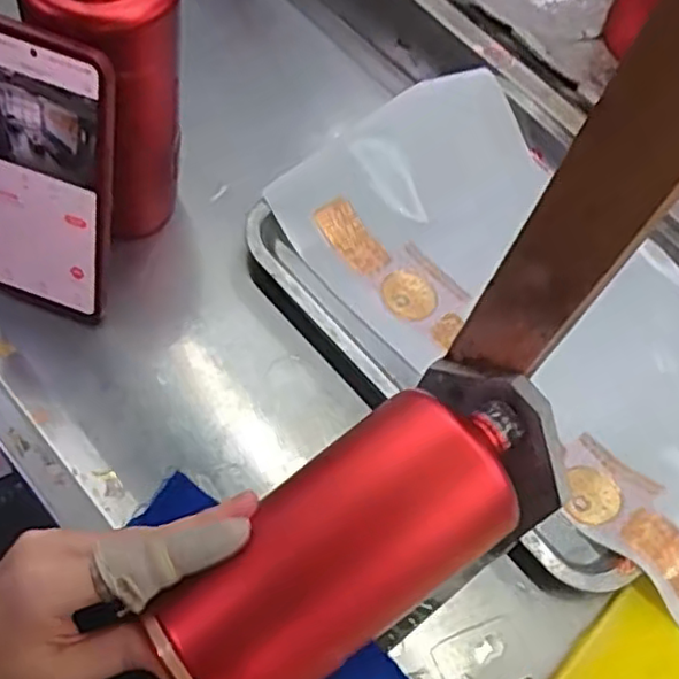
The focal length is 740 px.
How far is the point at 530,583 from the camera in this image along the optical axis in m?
0.448

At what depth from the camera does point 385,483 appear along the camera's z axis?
1.089 ft

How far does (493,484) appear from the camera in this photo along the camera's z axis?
34.0 centimetres

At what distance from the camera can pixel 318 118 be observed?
1.902 feet

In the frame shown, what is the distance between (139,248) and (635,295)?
0.347 m

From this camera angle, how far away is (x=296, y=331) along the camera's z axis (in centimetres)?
49.9

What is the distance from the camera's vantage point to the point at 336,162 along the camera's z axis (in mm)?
559

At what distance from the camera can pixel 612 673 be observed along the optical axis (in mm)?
414

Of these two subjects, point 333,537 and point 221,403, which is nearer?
point 333,537

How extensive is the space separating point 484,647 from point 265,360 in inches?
8.79

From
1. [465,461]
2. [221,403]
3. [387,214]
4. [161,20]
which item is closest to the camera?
[465,461]

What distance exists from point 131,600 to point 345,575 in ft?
0.305

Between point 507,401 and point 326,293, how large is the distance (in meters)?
0.191

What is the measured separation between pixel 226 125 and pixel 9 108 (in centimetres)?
22.5

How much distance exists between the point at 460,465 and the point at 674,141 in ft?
0.505

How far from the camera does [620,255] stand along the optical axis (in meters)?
0.299

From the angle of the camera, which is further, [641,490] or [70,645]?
[641,490]

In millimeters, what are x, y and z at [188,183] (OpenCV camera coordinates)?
(-114, -113, 569)

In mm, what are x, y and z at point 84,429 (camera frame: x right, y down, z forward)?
(-158, 56, 446)

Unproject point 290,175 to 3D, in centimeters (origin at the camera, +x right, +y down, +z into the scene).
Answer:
(-3.7, -11.3, 54.8)

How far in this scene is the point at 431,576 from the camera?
0.330 meters

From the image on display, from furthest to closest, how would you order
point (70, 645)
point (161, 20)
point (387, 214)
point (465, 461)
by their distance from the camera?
point (387, 214), point (161, 20), point (465, 461), point (70, 645)

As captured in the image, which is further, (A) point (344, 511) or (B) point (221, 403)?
(B) point (221, 403)
